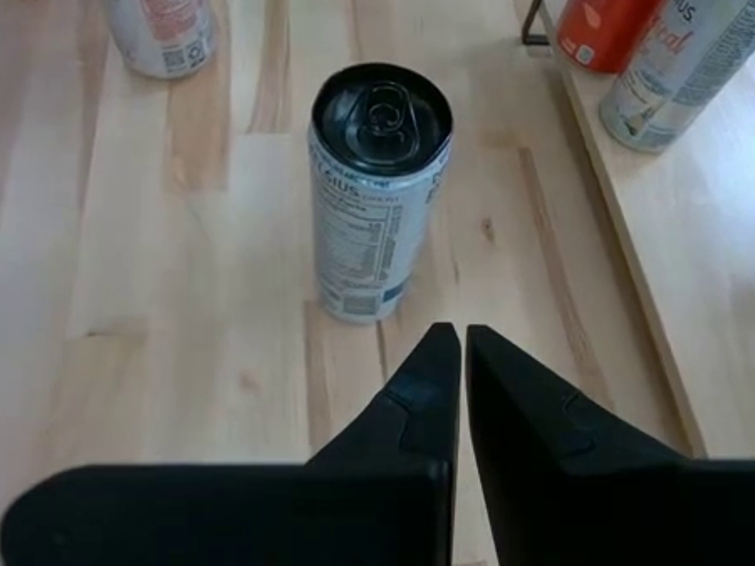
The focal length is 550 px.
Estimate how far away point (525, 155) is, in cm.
41.4
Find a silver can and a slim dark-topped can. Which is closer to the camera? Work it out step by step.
Silver can: pixel (158, 12), depth ≈ 34.3 cm
Slim dark-topped can: pixel (381, 130), depth ≈ 20.8 cm
Compare the depths: 20.8 < 34.3
Closer to the camera: slim dark-topped can
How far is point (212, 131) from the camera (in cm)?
38.0
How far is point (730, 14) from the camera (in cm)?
27.3
